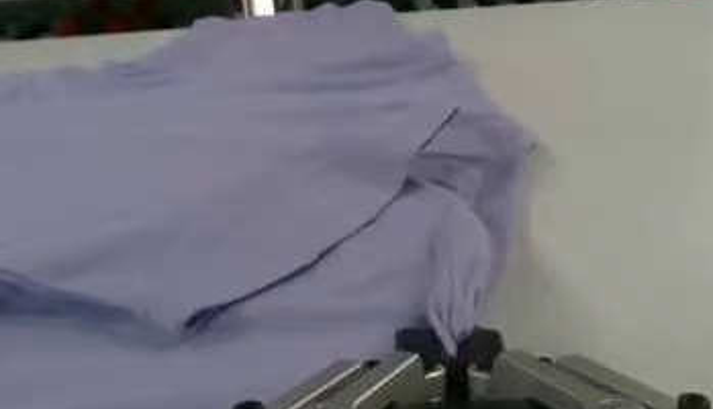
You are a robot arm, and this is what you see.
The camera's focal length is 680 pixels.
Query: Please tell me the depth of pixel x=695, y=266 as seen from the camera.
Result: approximately 234 mm
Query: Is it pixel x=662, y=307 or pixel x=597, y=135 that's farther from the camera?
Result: pixel x=597, y=135
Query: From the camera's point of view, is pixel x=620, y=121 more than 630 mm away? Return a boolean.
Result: false
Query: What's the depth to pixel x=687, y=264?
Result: approximately 236 mm
